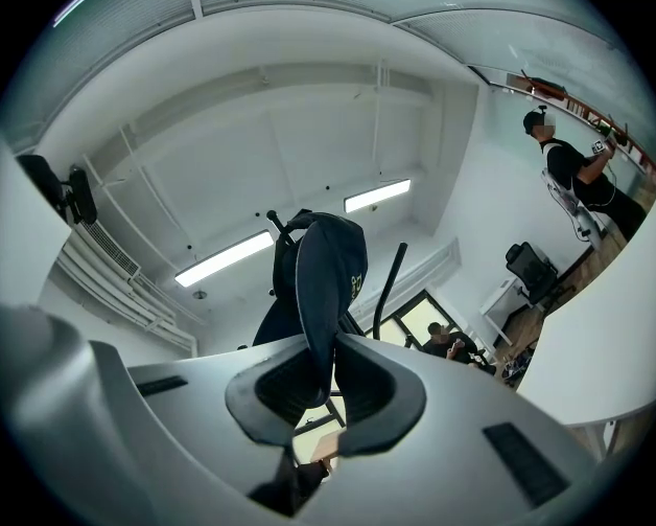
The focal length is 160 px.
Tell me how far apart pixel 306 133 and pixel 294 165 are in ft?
1.469

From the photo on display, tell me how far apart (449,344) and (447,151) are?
315.8cm

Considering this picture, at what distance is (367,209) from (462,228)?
1999 mm

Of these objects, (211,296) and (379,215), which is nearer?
(211,296)

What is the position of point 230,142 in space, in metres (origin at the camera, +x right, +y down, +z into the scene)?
(-1.089, -1.325, 1.319)

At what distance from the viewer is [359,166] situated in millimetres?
2254

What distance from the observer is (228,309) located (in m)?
2.673

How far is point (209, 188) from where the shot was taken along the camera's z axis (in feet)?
4.972

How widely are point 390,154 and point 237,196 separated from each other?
2506 mm

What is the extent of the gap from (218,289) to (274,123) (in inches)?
101.46

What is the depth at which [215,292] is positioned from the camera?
93.25 inches

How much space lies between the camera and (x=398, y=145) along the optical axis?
221.5cm

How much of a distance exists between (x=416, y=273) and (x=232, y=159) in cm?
327.9

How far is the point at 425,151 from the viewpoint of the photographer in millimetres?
2393

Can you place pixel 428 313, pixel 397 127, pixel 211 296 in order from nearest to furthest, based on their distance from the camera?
1. pixel 397 127
2. pixel 211 296
3. pixel 428 313

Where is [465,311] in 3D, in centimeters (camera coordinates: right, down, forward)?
(261.5, 93.4, 236.6)

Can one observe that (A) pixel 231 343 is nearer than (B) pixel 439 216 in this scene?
Yes

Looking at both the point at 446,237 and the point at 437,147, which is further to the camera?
the point at 446,237

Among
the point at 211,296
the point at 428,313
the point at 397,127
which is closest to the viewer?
the point at 397,127

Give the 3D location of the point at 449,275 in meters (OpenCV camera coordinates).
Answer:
(2.600, 0.280, 2.862)

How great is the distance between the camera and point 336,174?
2.189m

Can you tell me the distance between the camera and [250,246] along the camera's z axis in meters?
1.632

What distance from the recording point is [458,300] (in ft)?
8.288
